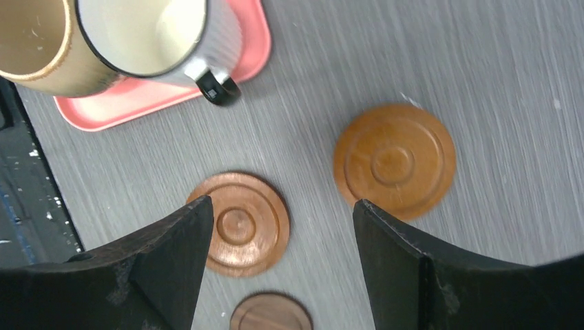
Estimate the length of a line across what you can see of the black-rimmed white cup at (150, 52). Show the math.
Real size ≈ 11.0 cm
Opposite edges: (94, 52), (240, 52)
Apparent size = 240 − 94 = 146 px
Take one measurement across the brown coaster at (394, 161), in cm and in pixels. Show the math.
Real size ≈ 10.8 cm
Opposite edges: (337, 142), (453, 175)
Apparent size = √((453 − 337)² + (175 − 142)²) = 121 px
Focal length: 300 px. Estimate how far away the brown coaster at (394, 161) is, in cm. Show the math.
Distance = focal length × real size / apparent size = 300 × 10.8 / 121 = 26.8 cm
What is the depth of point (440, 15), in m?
0.255
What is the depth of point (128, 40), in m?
0.223
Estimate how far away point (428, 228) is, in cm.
28.7
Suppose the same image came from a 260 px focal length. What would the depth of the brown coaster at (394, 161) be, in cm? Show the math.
Distance = focal length × real size / apparent size = 260 × 10.8 / 121 = 23.2 cm
